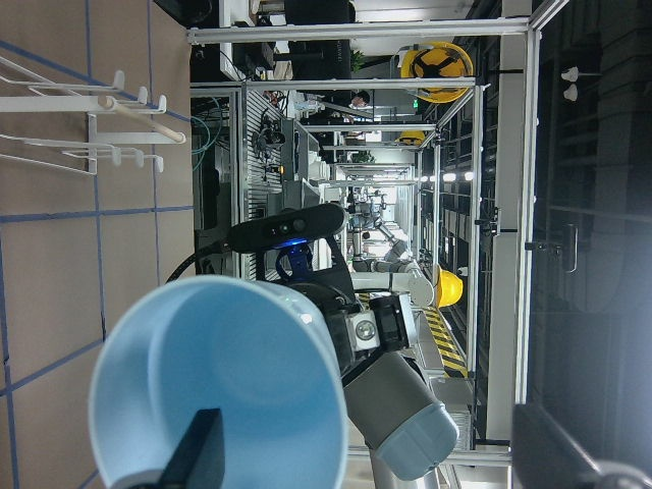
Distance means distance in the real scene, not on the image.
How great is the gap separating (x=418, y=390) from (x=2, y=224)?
0.601 metres

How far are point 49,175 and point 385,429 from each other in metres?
0.653

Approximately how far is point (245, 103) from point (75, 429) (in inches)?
57.88

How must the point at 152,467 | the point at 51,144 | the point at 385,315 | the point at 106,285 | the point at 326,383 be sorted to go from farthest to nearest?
the point at 106,285, the point at 51,144, the point at 385,315, the point at 326,383, the point at 152,467

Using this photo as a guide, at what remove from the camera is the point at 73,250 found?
0.809 meters

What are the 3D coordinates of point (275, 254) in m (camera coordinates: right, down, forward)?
(-0.040, 0.006, 0.352)

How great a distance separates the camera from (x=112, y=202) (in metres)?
0.928

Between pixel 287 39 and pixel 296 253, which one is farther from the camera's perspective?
pixel 287 39

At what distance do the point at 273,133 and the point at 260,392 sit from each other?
218.1 cm

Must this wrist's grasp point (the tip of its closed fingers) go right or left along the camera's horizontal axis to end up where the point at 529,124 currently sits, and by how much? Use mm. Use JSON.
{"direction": "right", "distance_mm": 509}

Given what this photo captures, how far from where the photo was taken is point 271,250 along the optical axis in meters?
0.353

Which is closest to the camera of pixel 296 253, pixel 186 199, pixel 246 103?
pixel 296 253

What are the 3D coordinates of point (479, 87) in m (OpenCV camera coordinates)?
(0.595, -0.631, 1.870)

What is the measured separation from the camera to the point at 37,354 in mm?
722

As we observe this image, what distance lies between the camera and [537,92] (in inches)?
48.23

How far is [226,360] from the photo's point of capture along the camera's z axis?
189mm

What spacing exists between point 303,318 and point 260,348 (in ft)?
0.200

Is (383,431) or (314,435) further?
(383,431)

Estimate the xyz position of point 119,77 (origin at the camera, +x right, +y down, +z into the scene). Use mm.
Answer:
(-288, -232, 650)

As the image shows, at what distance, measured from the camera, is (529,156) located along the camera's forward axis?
124.1 centimetres

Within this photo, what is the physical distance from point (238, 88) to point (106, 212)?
1193 mm

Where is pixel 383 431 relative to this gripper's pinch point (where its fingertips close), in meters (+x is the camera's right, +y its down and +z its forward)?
(0.034, 0.100, 0.242)

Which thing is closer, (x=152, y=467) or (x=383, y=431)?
(x=152, y=467)

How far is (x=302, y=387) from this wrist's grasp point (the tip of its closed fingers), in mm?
35

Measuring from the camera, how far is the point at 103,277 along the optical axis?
0.898 metres

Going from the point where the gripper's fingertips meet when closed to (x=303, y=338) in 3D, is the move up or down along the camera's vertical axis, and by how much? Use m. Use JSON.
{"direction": "up", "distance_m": 0.020}

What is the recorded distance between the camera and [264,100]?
7.427 feet
